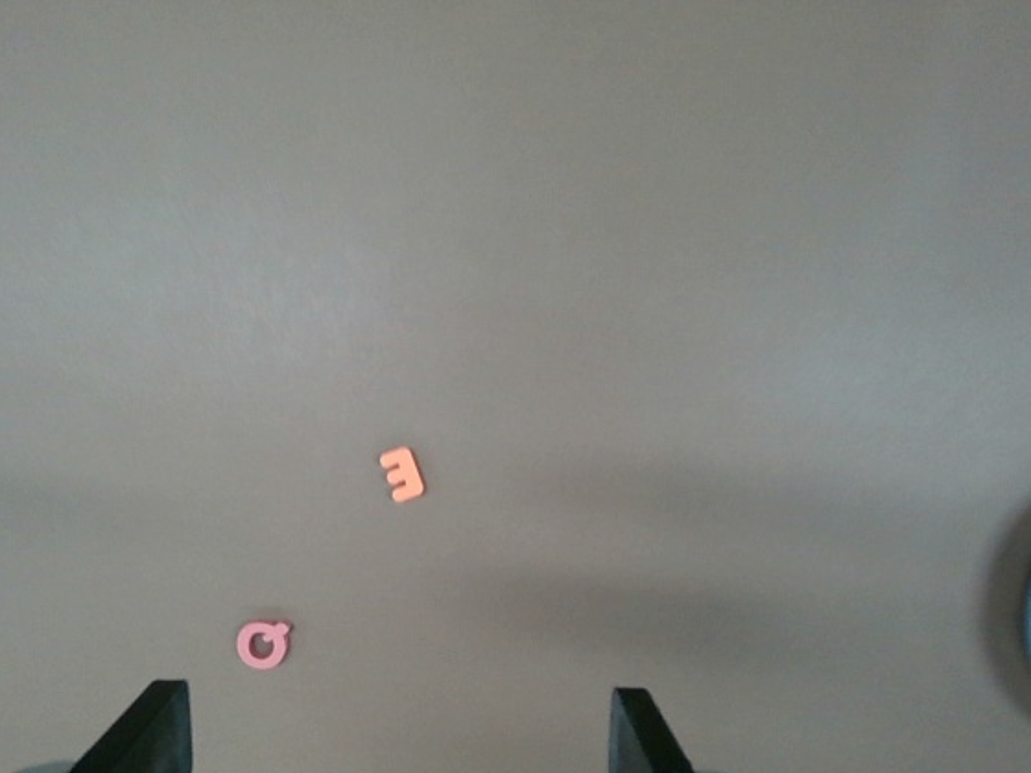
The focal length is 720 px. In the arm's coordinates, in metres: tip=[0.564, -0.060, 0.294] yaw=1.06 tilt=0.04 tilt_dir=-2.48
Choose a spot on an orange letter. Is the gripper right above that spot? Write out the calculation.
Orange letter: pixel (401, 469)
Where the gripper would land: (449, 512)
Error right in the picture ≈ -0.030 m
Error up in the picture ≈ 0.029 m
Picture right, in the arm's axes = (cos(yaw), sin(yaw)) = (cos(1.06), sin(1.06)) = (0.489, 0.872)
Picture up, in the arm's axes = (-sin(yaw), cos(yaw)) = (-0.872, 0.489)
Move = error right × picture right + error up × picture up = -0.030 × (0.489, 0.872) + 0.029 × (-0.872, 0.489) = (-0.040, -0.012) m
Goal = tip + move = (0.564, -0.060) + (-0.040, -0.012) = (0.524, -0.072) m
Length of the move = √((-0.040)² + (-0.012)²) = 0.042 m
Lined up (within 0.02 m)? 0.042 ≥ 0.02, so no
